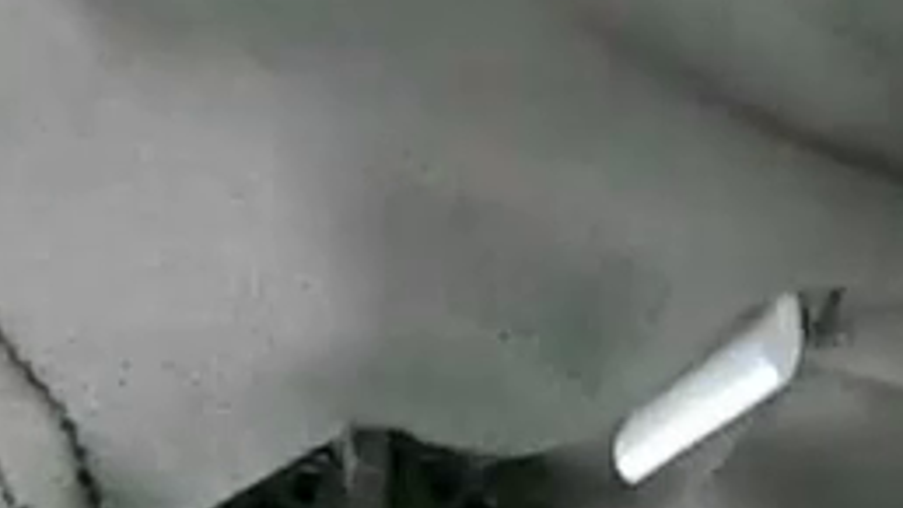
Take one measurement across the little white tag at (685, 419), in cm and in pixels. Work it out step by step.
Physical span ~ 2.2 cm
Endpoints: (616, 475), (810, 320)
Span in the image = sqrt((810 - 616)**2 + (475 - 320)**2) = 248 px
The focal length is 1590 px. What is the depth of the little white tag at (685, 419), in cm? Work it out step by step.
Distance = focal length * physical span / span in the image = 1590 * 2.2 / 248 = 14.1 cm
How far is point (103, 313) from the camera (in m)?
0.14
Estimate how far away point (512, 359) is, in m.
0.14
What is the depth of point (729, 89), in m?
0.14
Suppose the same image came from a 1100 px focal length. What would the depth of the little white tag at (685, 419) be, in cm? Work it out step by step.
Distance = focal length * physical span / span in the image = 1100 * 2.2 / 248 = 9.8 cm
